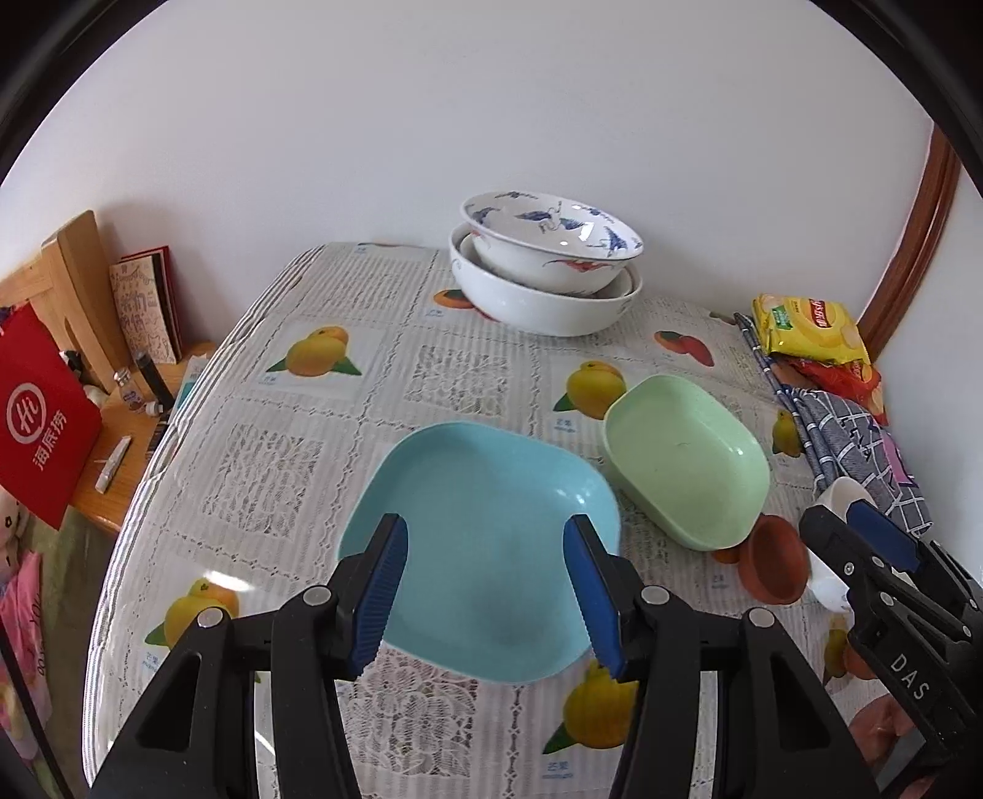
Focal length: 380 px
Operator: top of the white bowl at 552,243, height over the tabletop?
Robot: 10.0cm
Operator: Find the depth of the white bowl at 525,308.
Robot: 30.2cm
